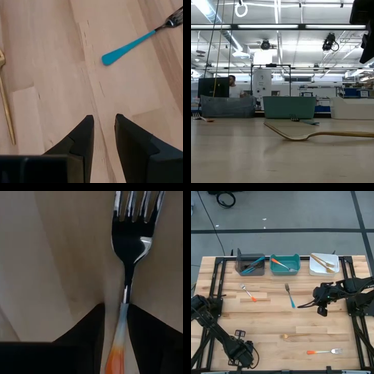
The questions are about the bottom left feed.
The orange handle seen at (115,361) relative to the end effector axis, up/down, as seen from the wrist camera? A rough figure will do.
Target offset 4 centimetres down.
